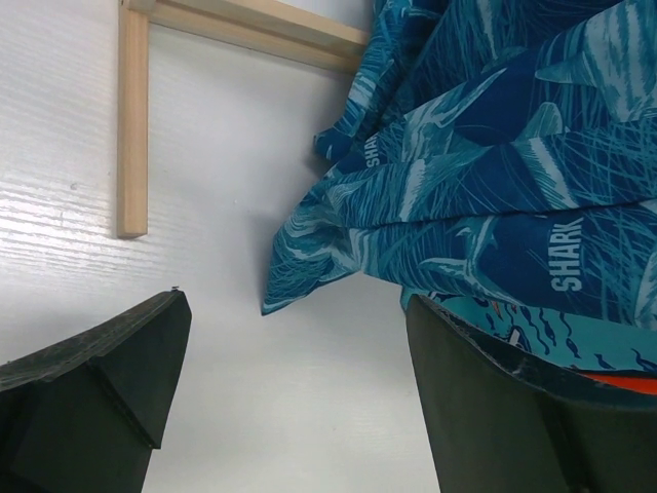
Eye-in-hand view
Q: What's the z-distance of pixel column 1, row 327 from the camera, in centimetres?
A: around 21.0cm
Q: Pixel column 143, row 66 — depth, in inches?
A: around 9.6in
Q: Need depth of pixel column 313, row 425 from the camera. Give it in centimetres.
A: around 31.8cm
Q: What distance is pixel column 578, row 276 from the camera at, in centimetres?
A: around 13.3cm
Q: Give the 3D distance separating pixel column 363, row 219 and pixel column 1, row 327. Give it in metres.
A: around 0.184m
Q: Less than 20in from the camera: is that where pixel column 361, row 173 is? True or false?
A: true
